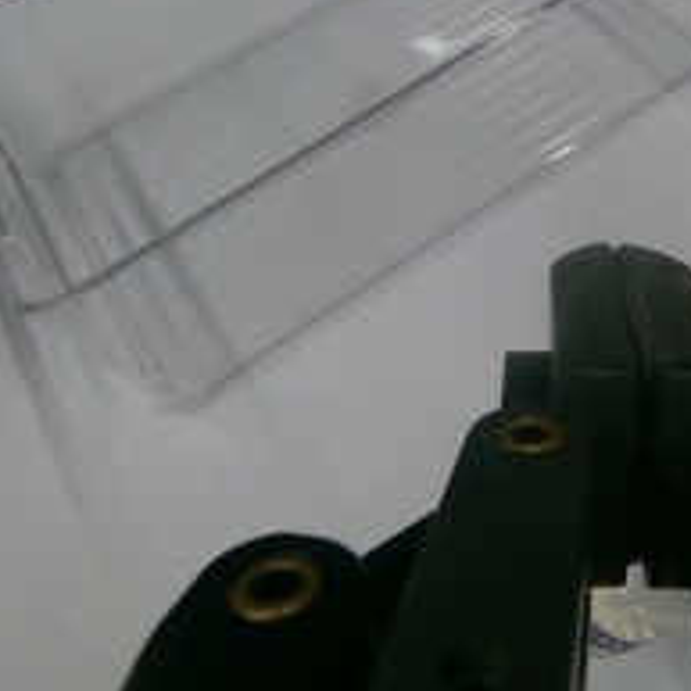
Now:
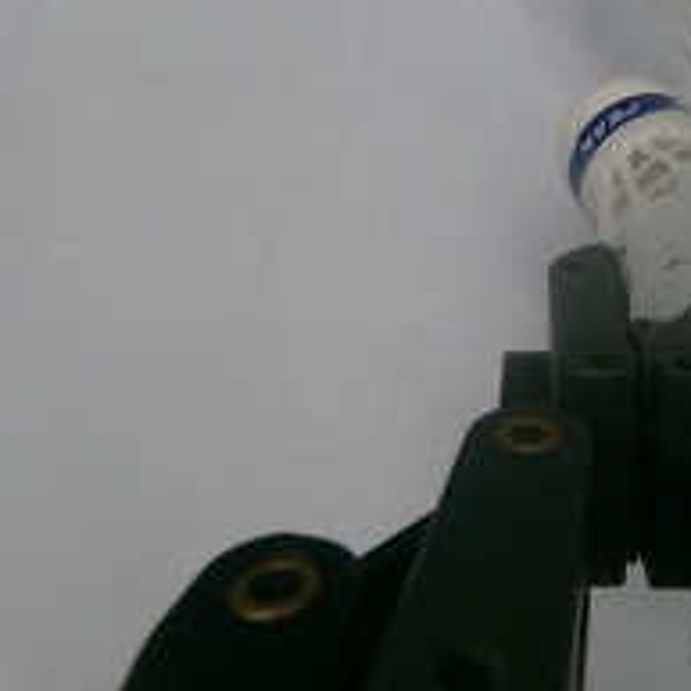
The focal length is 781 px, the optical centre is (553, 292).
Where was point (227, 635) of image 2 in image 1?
on the gripper
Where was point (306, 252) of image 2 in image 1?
out of view
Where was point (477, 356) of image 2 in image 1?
out of view
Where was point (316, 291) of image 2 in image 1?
out of view
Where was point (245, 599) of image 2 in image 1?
on the gripper
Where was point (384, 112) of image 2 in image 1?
hidden
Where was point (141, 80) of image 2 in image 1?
hidden
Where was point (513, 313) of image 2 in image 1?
out of view
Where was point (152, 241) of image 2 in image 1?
out of view
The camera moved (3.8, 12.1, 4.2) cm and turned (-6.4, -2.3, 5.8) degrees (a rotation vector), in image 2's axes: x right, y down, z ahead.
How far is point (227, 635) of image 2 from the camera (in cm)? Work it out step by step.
In image 1: it moves with the camera, so can't triangulate
Depth by eye ~ 5.3 cm
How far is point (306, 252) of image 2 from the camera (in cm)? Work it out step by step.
In image 1: out of view, so can't triangulate
Depth by eye ~ 17.7 cm
